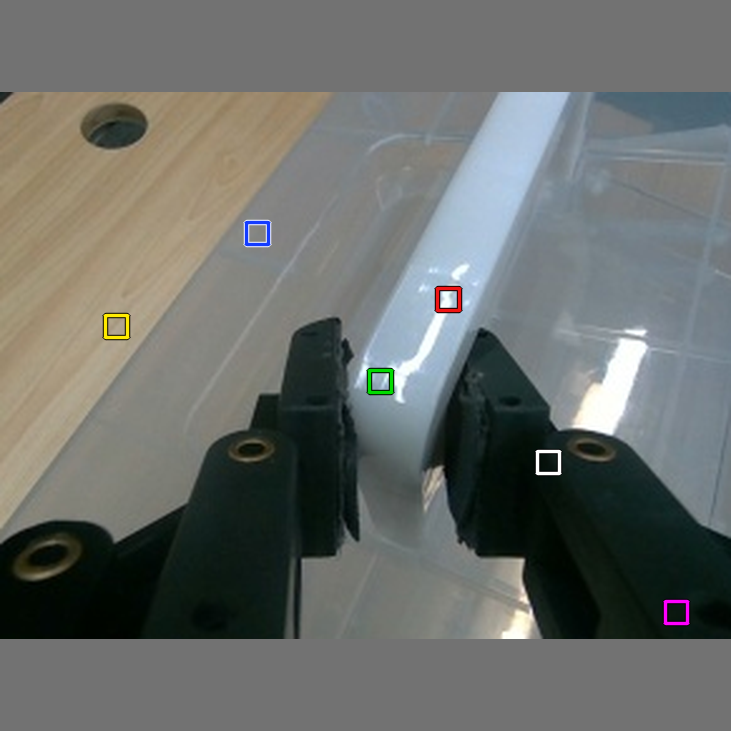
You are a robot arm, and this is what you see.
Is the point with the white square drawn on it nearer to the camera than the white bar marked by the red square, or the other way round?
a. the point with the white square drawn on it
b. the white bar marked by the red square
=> a.
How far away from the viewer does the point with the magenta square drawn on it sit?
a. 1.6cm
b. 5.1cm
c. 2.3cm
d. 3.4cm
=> b.
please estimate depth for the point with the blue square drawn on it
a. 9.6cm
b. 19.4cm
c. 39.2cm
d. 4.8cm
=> c.
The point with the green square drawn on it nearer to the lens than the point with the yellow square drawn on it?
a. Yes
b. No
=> a.
